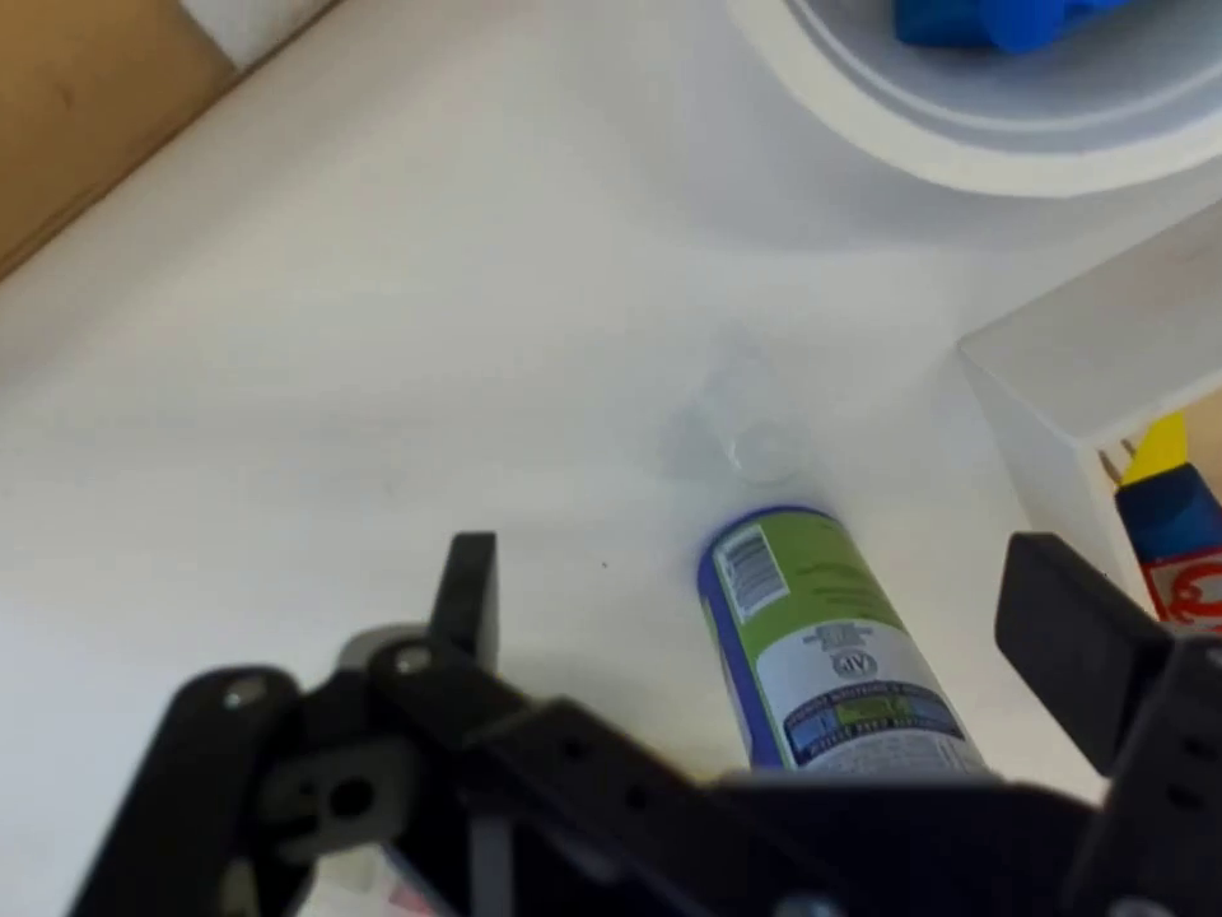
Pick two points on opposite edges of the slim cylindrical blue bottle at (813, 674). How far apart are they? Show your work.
Actual size ≈ 4.9 cm
Endpoints: (737, 719), (902, 623)
Size in the image = sqrt((902 - 737)^2 + (719 - 623)^2) = 191 px
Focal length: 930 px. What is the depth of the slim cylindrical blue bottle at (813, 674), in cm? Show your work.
Depth = focal length * actual size / size in the image = 930 * 4.9 / 191 = 23.9 cm
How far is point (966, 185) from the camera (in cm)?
18.3
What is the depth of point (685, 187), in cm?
23.9
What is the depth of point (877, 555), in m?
0.298
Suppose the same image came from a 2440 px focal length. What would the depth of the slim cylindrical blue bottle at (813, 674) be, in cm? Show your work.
Depth = focal length * actual size / size in the image = 2440 * 4.9 / 191 = 62.6 cm
